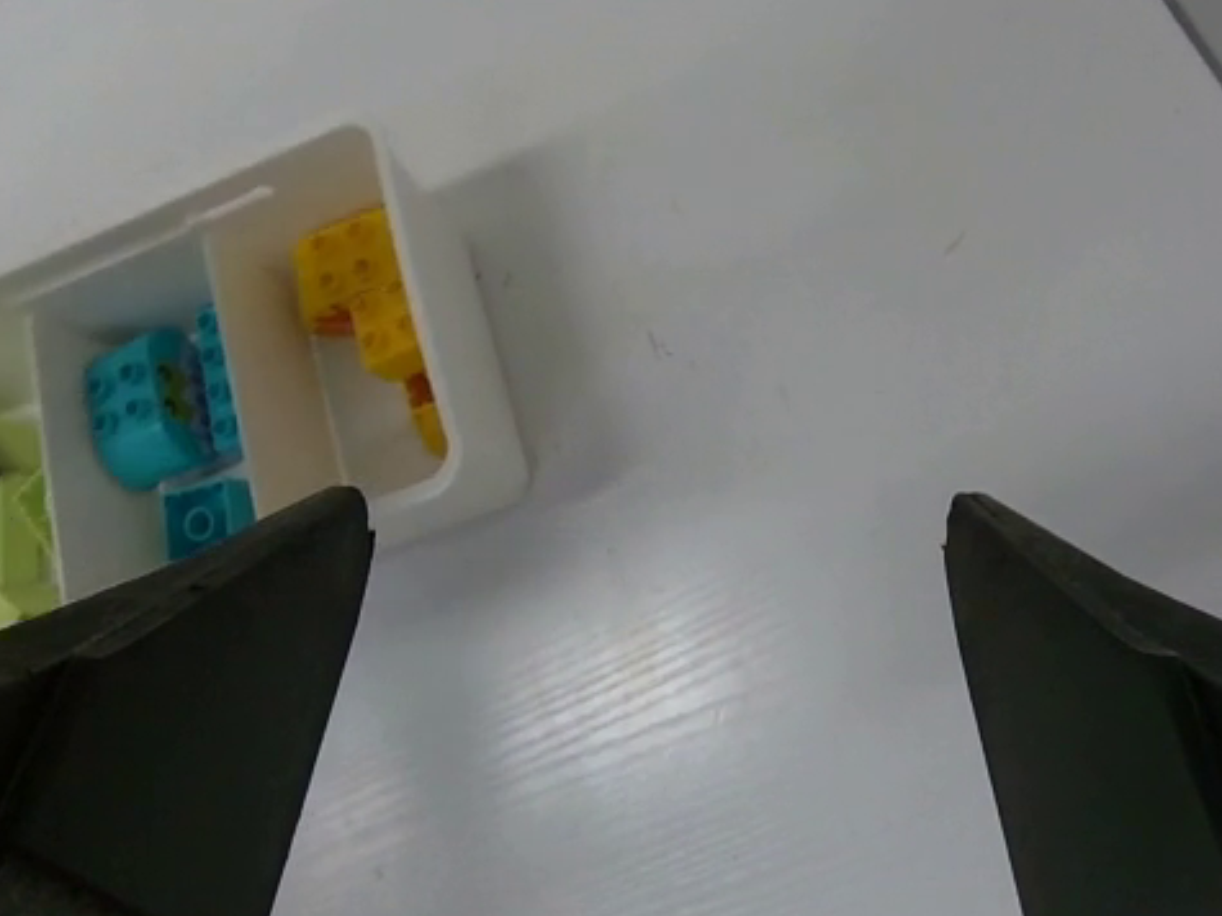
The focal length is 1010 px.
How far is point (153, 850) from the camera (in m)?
0.092
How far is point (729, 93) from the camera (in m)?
0.417
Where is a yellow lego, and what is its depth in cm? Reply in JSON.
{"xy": [387, 330], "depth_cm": 38.3}
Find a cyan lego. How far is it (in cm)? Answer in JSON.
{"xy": [150, 433], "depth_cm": 39.9}
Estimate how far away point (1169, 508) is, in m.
0.348
